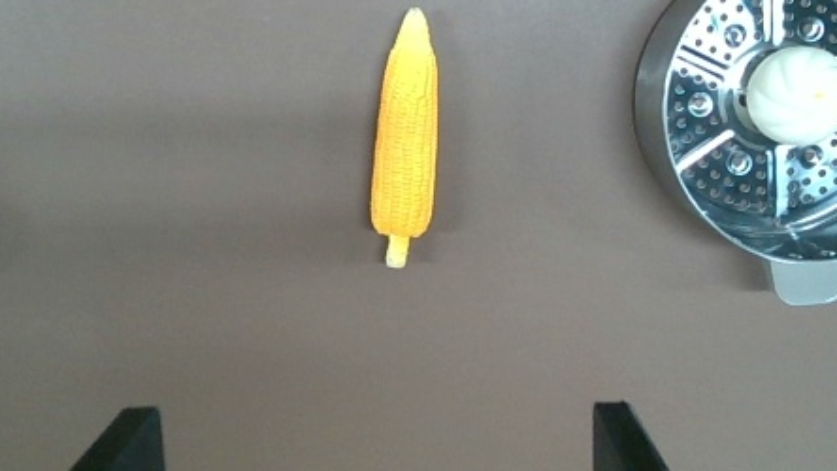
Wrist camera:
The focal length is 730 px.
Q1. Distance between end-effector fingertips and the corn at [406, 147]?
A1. 0.408m

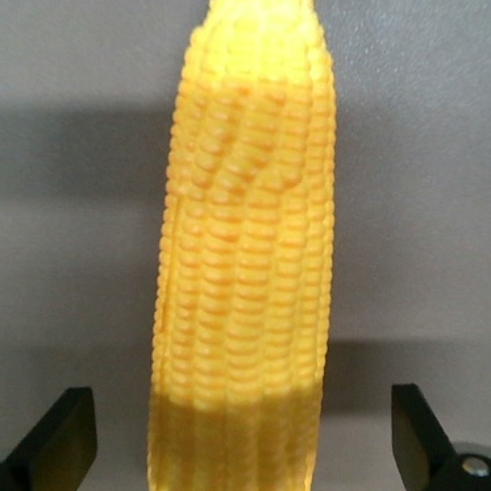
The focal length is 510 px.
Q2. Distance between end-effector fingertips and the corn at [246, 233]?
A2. 0.067m

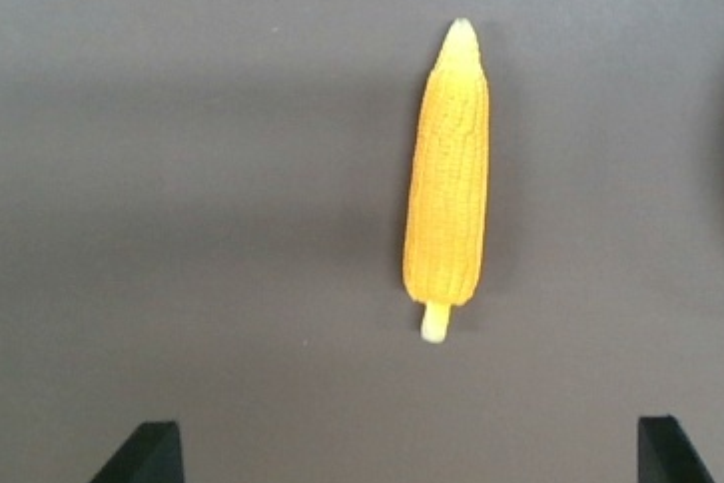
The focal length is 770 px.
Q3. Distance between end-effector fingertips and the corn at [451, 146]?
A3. 0.314m

